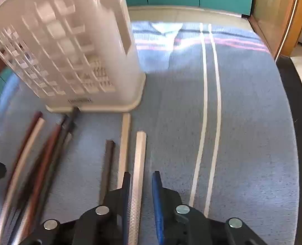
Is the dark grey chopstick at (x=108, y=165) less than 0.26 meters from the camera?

Yes

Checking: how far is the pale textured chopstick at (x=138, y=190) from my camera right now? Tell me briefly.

Maybe 0.124 meters.

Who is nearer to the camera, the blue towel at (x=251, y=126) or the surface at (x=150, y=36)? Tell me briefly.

Looks like the blue towel at (x=251, y=126).

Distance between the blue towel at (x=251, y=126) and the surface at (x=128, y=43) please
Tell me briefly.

About 0.134 meters.

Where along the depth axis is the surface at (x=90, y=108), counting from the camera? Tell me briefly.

The depth is 0.167 meters.

